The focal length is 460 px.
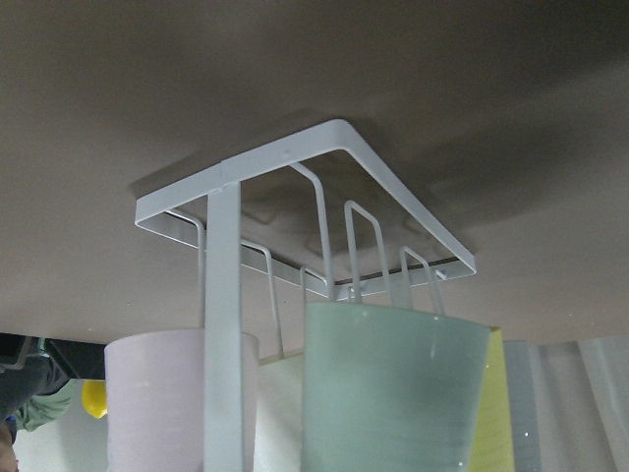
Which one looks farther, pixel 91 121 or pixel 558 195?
pixel 558 195

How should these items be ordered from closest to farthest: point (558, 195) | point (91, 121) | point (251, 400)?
point (91, 121)
point (251, 400)
point (558, 195)

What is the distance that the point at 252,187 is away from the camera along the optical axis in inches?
9.70

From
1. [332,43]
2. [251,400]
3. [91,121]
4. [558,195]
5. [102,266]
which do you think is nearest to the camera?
[332,43]

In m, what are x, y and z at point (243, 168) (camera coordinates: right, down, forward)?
(-0.033, -0.032, 0.211)

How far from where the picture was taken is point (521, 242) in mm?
347

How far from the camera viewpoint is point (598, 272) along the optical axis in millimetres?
438

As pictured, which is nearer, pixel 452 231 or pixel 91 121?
pixel 91 121

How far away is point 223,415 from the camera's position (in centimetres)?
17.8

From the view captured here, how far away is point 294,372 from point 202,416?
74mm

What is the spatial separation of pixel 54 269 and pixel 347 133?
270 millimetres

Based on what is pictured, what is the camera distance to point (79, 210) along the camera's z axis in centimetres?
26.0

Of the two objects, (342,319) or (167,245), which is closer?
(342,319)

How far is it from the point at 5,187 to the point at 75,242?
0.244 feet

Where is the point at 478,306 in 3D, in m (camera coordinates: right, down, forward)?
(0.192, 0.080, 0.538)

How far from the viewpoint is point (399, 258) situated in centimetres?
36.9

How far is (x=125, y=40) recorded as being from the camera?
151 millimetres

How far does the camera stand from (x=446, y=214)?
29.1 centimetres

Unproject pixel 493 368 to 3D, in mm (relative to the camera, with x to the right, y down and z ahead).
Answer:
(89, 64, 226)

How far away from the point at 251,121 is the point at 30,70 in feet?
0.27

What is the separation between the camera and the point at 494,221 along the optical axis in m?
0.31

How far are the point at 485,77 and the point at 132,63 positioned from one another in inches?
5.13

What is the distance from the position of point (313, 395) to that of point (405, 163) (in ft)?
0.41
